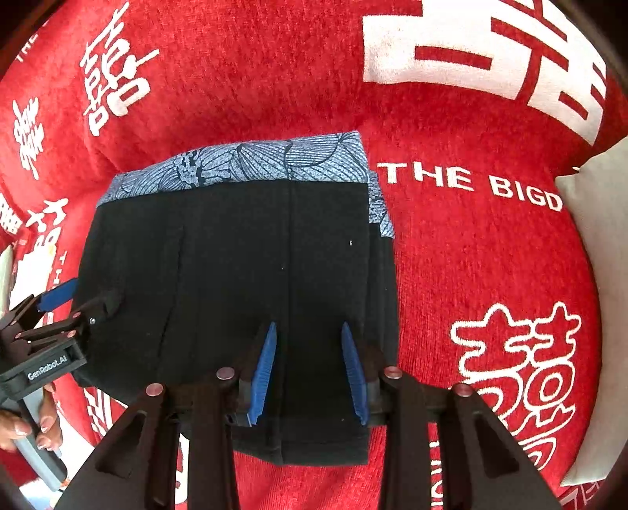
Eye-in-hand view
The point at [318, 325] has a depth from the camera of 11.4 centimetres.
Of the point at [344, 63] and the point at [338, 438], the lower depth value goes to the point at [338, 438].
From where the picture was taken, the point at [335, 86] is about 16.3 centimetres away.
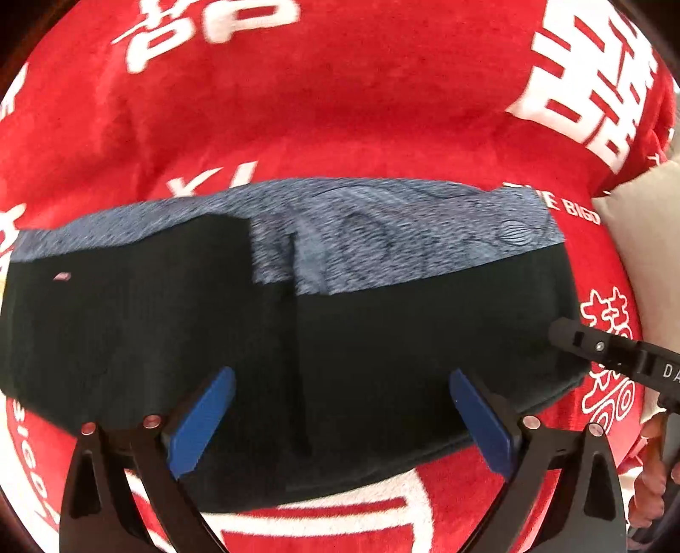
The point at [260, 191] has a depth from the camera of 15.2 centimetres.
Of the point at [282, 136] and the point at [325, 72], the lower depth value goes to the point at [325, 72].
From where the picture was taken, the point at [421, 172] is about 20.5 centimetres away.
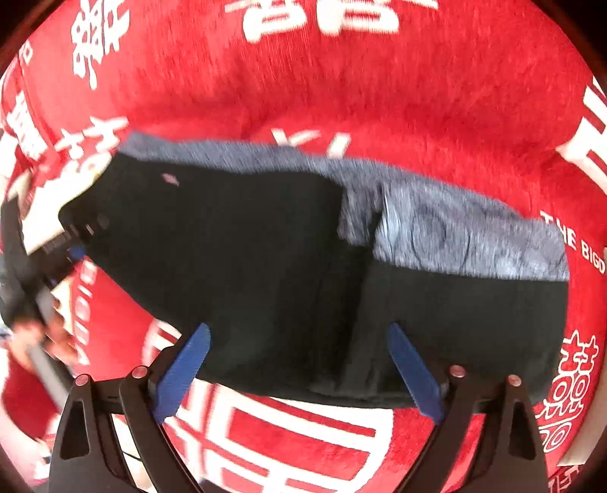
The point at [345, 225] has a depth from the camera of 15.8 centimetres.
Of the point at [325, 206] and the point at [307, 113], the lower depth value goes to the point at [325, 206].
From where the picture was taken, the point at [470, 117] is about 14.6 centimetres away.
